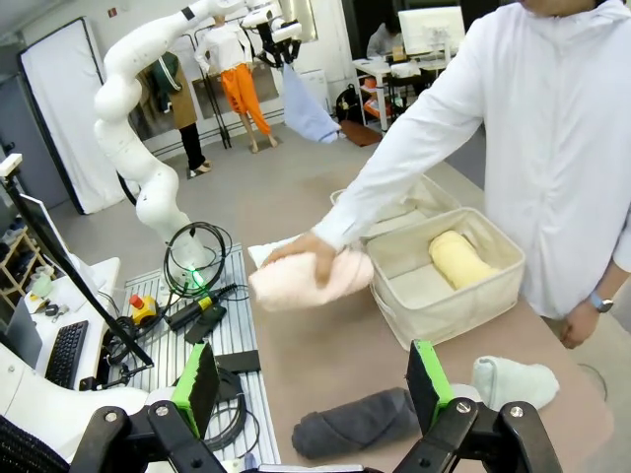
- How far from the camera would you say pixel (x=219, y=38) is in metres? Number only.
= 3.13
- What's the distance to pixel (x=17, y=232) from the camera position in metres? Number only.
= 2.33
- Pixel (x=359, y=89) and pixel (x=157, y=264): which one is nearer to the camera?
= pixel (x=157, y=264)
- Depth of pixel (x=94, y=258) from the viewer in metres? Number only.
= 2.88
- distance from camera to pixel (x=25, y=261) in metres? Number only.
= 2.39
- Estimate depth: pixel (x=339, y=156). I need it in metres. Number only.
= 3.35
